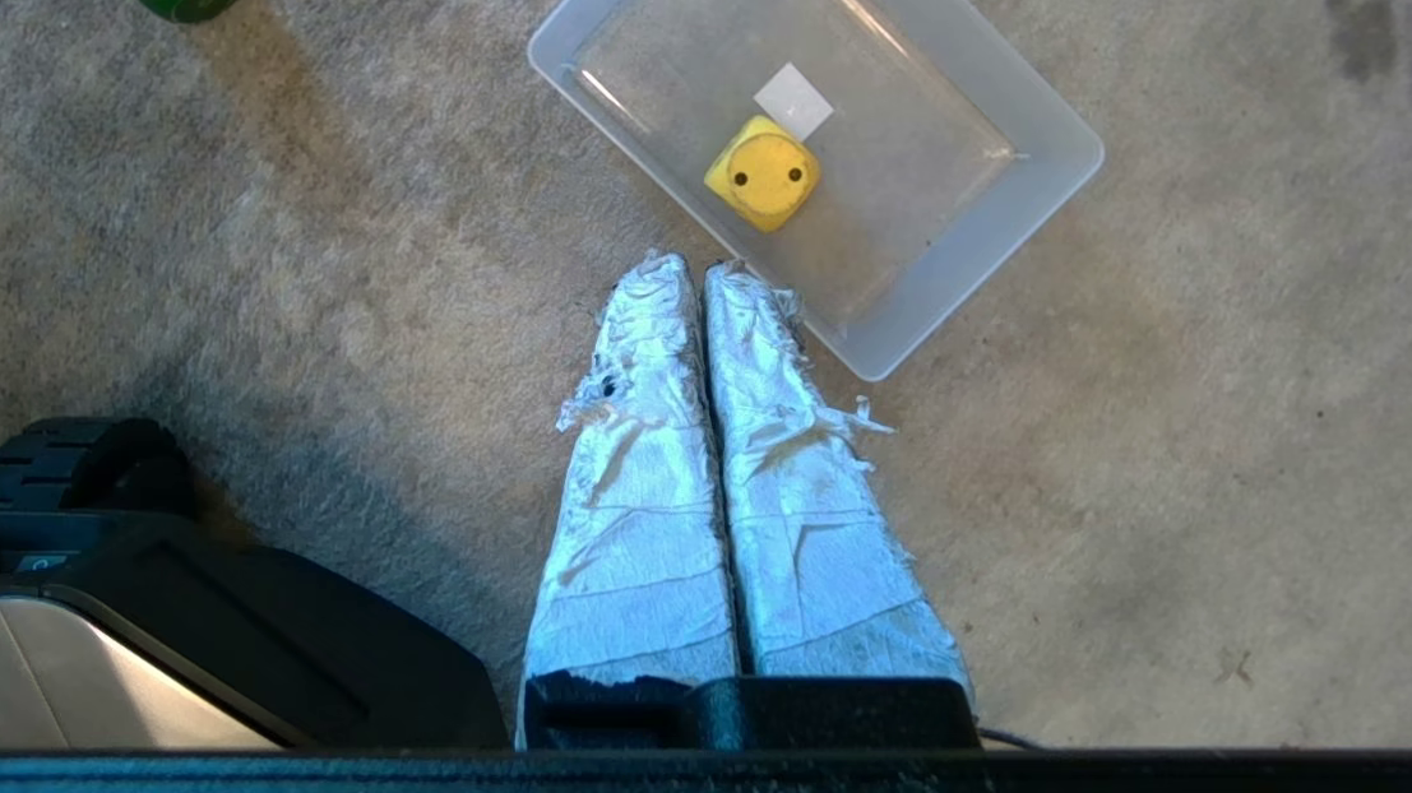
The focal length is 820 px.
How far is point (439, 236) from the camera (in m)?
0.517
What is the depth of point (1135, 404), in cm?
53.3
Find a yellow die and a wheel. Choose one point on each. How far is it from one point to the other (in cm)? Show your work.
Yellow die: at (760, 179), depth: about 45.4 cm
Wheel: at (87, 463), depth: about 44.7 cm
Gap across the image: about 40.3 cm
Depth gap = 45.4 - 44.7 = 0.7 cm
Distance = sqrt(gap across the image^2 + depth gap^2) = sqrt(40.3^2 + 0.7^2) = 40.3 cm
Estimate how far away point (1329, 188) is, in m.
0.506
